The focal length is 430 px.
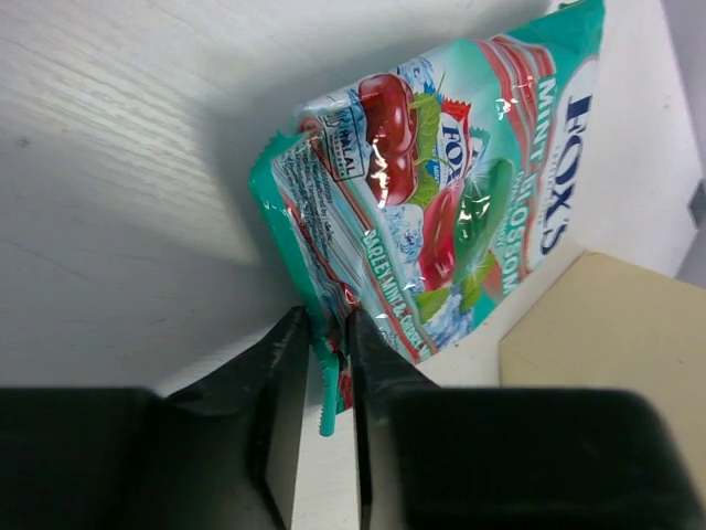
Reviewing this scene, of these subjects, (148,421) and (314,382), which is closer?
(148,421)

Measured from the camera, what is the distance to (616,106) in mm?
263

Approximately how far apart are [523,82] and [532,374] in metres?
0.19

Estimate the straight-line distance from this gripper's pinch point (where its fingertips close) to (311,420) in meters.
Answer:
0.06

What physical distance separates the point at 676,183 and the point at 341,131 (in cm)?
42.9

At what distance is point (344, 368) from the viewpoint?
151 mm

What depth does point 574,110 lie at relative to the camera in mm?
170

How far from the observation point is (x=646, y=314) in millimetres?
260

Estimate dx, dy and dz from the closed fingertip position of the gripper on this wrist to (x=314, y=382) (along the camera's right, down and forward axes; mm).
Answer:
(-7, 29, 26)

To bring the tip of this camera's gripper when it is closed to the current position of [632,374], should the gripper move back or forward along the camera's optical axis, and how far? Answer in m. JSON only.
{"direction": "forward", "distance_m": 0.086}

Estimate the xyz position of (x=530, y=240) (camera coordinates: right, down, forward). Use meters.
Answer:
(0.084, -0.013, 0.196)

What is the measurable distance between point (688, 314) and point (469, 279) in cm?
17.1

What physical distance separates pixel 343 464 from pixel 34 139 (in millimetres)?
183

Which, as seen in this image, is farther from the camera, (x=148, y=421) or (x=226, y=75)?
(x=226, y=75)

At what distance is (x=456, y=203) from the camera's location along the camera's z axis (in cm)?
15.0

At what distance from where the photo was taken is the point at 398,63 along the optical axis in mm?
145

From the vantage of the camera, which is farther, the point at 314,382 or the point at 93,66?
the point at 314,382

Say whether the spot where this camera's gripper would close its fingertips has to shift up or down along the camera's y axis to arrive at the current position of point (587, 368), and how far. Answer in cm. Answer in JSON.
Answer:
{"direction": "down", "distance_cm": 4.0}

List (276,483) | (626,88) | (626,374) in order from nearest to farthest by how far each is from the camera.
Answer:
(276,483), (626,374), (626,88)

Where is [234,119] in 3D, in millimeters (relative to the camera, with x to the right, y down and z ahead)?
(-30, -40, 116)

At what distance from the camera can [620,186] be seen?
31.3cm

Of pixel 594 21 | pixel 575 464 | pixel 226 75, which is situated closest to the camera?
pixel 575 464

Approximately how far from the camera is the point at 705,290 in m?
0.26

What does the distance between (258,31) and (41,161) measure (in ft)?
0.20

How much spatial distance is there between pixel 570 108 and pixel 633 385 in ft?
0.51

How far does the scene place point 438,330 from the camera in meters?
0.18

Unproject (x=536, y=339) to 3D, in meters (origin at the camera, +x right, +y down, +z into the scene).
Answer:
(0.119, 0.044, 0.268)
